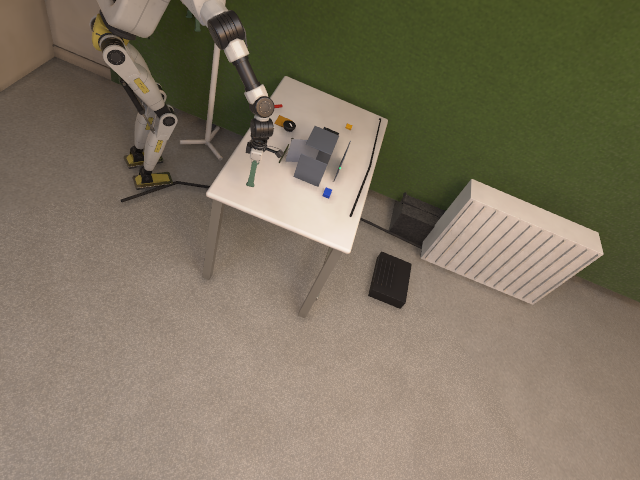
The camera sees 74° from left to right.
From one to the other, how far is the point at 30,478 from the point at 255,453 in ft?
2.890

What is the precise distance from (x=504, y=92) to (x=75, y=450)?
2663mm

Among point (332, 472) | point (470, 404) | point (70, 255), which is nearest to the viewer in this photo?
point (332, 472)

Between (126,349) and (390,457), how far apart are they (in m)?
1.390

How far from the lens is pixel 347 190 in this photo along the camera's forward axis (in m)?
2.085

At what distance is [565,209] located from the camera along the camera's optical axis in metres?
2.731

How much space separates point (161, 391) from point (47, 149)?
1.689 m

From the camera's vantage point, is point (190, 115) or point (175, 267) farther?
point (190, 115)

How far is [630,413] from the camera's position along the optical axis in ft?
8.783

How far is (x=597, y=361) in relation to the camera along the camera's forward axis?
2858mm

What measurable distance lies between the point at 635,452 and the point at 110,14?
3598 mm

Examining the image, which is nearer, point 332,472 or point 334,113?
point 332,472

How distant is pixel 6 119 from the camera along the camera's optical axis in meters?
2.651

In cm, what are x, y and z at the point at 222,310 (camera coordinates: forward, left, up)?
(230.3, 52.9, -38.2)

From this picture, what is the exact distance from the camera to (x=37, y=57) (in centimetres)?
295.9

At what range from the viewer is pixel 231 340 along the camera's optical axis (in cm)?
221.8

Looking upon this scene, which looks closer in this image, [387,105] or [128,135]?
[387,105]

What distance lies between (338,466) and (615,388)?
198.9 cm

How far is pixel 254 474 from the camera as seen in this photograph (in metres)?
1.883

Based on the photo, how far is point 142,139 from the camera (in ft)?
8.459

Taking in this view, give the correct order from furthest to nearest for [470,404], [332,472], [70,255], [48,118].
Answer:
[48,118], [470,404], [70,255], [332,472]

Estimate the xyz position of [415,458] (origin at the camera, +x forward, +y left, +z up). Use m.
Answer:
(2.126, -0.478, -1.094)

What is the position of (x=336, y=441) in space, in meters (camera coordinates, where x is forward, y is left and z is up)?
(2.066, -0.080, -0.980)
